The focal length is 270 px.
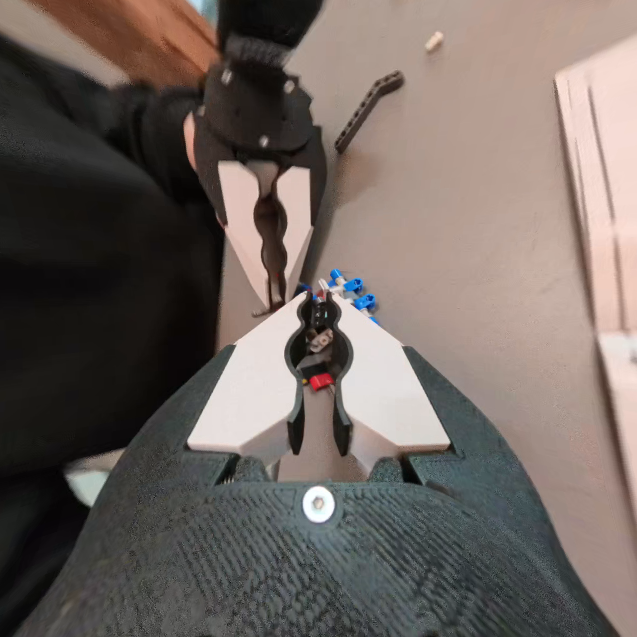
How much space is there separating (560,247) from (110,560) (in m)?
0.189

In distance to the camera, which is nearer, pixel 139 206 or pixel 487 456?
pixel 487 456

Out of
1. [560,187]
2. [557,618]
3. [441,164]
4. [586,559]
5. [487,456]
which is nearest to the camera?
[557,618]

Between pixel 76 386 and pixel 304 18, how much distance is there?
0.301m

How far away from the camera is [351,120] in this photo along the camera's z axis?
217mm

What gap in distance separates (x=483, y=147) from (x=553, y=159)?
0.037m

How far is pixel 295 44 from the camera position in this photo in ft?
0.495

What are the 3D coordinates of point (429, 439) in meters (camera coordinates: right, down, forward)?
(0.027, 0.029, 0.065)

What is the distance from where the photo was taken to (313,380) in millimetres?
181

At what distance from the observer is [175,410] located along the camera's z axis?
7.1cm

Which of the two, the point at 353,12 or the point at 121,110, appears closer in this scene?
the point at 353,12

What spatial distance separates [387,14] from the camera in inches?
8.69

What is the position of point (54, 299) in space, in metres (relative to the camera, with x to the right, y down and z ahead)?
(-0.218, -0.015, 0.221)

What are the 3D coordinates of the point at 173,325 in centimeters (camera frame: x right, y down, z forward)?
(-15.6, 0.7, 28.7)

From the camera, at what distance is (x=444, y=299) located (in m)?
0.160

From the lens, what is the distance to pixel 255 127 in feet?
0.588

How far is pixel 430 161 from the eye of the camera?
0.178 meters

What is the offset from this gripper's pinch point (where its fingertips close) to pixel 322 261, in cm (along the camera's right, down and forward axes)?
(0.3, -3.4, 7.4)

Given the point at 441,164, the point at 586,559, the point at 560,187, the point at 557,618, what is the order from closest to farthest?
1. the point at 557,618
2. the point at 586,559
3. the point at 560,187
4. the point at 441,164

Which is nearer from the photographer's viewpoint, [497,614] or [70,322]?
[497,614]

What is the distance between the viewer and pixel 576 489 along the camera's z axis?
0.372 feet

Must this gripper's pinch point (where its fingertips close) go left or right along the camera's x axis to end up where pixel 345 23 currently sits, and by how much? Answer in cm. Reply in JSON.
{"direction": "right", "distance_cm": 2.5}

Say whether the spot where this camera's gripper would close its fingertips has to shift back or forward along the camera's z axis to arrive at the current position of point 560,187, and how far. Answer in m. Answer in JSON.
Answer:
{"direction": "back", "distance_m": 0.020}

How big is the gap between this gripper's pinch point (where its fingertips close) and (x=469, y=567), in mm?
125

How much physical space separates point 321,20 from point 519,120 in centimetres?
25.8

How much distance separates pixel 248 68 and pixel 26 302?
239mm

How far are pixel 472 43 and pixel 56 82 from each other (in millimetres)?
382
